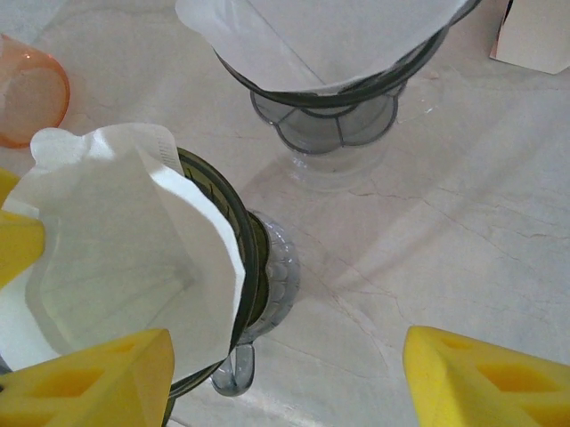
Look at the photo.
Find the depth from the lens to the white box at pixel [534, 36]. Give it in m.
About 0.27 metres.

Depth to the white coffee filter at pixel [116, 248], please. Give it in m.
About 0.17 metres.

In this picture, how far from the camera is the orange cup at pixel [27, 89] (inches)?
About 14 inches.

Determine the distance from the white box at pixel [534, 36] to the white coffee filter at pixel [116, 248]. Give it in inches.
About 13 inches.

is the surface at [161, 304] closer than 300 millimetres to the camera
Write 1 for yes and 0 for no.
1

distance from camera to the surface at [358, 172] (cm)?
About 31 centimetres.

